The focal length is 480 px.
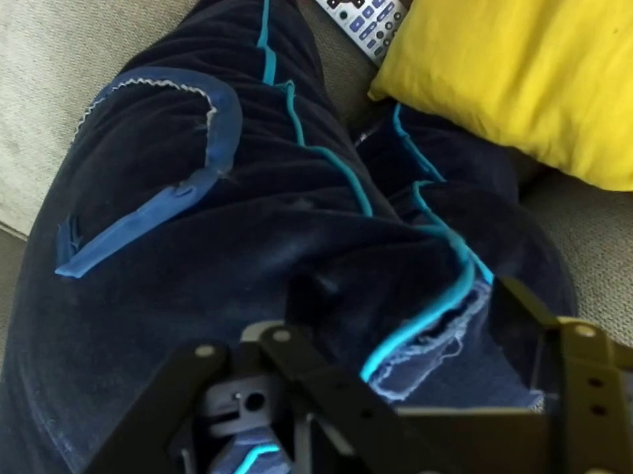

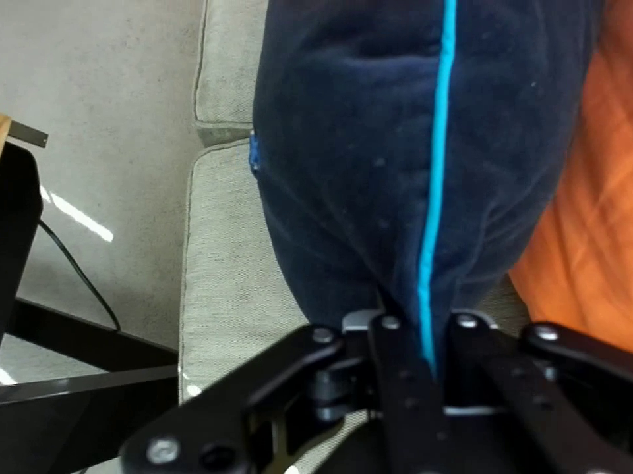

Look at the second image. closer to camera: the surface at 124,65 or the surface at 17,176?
In the depth comparison of the surface at 124,65 and the surface at 17,176, the closer one is the surface at 17,176.
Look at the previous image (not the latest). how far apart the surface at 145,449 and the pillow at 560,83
As the crow flies, the surface at 145,449 to the pillow at 560,83 is 309 millimetres.
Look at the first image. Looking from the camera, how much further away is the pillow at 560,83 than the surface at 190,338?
Subtracting the depth of the surface at 190,338 from that of the pillow at 560,83 gives 114 millimetres.
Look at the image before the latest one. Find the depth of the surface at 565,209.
Seen from the camera, the surface at 565,209 lies at a depth of 392 millimetres.
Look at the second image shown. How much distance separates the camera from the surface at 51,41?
The photo places the surface at 51,41 at a depth of 1230 millimetres.
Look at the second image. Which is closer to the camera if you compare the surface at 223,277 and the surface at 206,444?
Of the surface at 223,277 and the surface at 206,444, the one in front from the camera's view is the surface at 206,444.
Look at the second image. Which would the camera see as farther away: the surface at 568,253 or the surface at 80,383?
Between the surface at 568,253 and the surface at 80,383, the greater distance from the camera belongs to the surface at 80,383.
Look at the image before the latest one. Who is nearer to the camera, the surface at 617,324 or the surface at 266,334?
Checking the surface at 617,324 against the surface at 266,334, the one with less depth is the surface at 266,334.
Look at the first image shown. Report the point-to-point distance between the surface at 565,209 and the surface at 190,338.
Taking depth into account, the surface at 565,209 and the surface at 190,338 are 330 millimetres apart.
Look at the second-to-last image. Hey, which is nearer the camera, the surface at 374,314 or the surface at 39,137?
Of the surface at 374,314 and the surface at 39,137, the lower depth value goes to the surface at 374,314.
